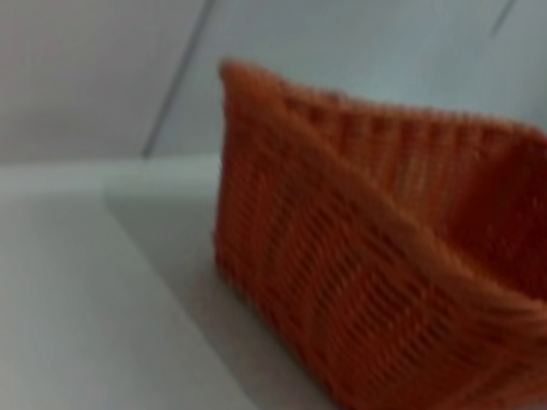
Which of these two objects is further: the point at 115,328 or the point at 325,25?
the point at 325,25

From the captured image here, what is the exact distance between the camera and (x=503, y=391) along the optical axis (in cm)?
31.5

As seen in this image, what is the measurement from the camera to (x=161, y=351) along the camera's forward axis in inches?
12.40

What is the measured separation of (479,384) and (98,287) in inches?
6.25

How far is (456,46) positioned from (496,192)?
20.1 cm

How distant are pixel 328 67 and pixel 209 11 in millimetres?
140

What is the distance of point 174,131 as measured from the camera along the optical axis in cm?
47.2

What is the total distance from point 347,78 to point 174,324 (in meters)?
0.30

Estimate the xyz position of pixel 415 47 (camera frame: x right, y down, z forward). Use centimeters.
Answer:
(11.1, -12.3, 62.8)

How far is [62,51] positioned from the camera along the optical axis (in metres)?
0.37

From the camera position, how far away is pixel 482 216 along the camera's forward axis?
528 mm

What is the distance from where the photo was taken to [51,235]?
13.99 inches

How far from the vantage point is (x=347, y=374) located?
12.31 inches

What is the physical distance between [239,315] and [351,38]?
0.26m

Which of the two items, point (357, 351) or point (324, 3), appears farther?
point (324, 3)

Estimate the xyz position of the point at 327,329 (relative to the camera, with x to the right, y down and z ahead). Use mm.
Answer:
(21, 50, 316)

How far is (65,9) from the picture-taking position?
1.190 feet

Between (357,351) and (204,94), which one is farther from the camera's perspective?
(204,94)

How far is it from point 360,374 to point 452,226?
9.65 inches

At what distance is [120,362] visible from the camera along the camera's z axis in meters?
0.30

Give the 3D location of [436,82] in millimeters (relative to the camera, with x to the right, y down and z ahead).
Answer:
(140, -105, 692)
